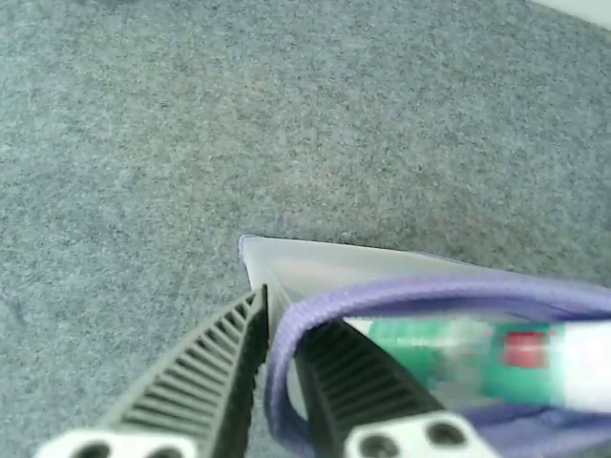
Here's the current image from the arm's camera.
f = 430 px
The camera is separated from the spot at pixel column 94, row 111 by 31.6 centimeters.
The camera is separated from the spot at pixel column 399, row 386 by 9.2 centimeters.
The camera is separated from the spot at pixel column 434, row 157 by 34.3 centimeters.
